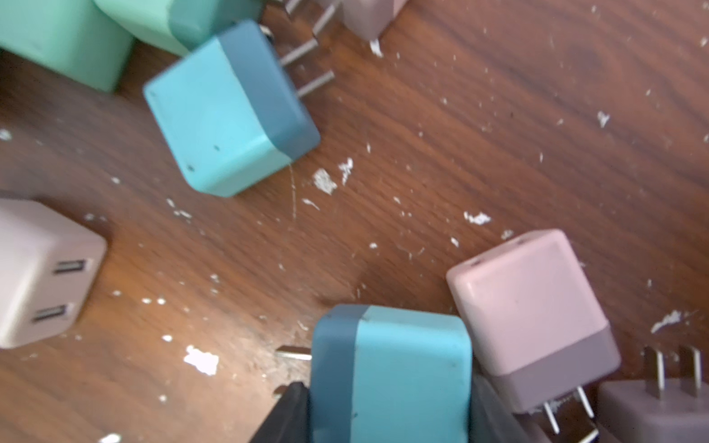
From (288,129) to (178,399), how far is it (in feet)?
0.374

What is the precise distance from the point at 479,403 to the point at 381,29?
0.444 ft

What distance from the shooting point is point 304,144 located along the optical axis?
0.123 meters

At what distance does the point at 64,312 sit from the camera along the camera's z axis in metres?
0.131

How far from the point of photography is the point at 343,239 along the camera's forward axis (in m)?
0.132

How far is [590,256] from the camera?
12.2 cm

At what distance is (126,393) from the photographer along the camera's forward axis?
13.4 cm

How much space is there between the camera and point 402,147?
133 millimetres

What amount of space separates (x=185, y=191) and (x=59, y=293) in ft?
0.188

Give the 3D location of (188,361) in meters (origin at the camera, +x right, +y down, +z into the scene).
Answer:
(-0.069, 0.055, 0.133)

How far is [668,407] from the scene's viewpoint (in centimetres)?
9.7

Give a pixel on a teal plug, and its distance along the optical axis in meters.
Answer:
(410,374), 0.091 meters

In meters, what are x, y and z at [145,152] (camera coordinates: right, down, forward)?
(-0.092, -0.028, 0.142)

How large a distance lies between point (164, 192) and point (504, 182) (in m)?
0.149

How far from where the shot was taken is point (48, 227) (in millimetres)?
122
